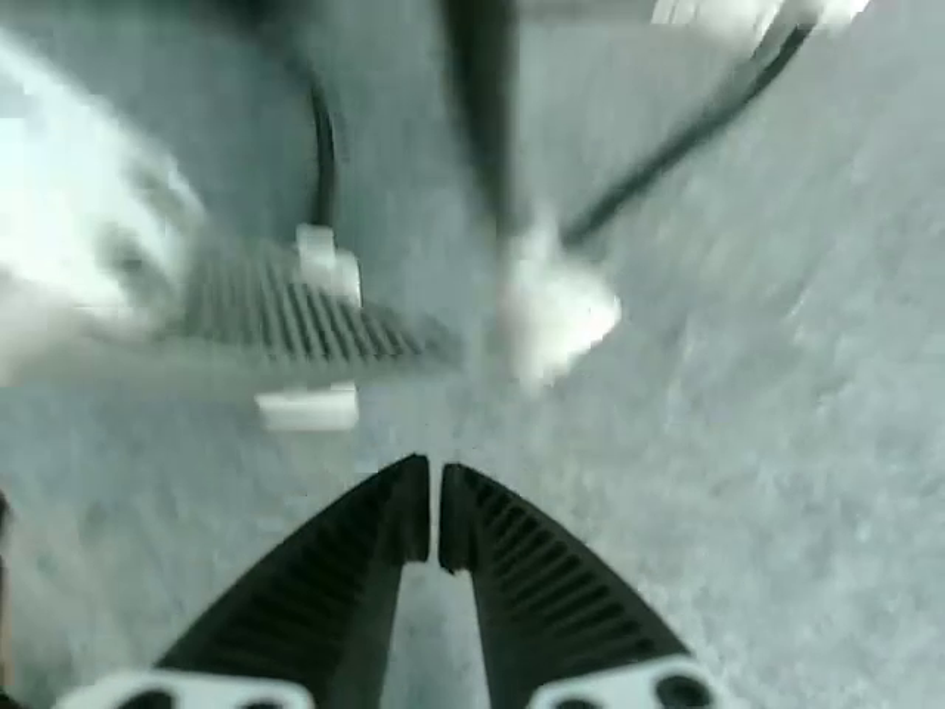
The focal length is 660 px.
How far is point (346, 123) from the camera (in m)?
0.224
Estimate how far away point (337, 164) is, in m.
0.223
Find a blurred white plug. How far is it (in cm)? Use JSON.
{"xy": [554, 316], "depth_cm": 22.4}
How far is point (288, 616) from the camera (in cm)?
8.7
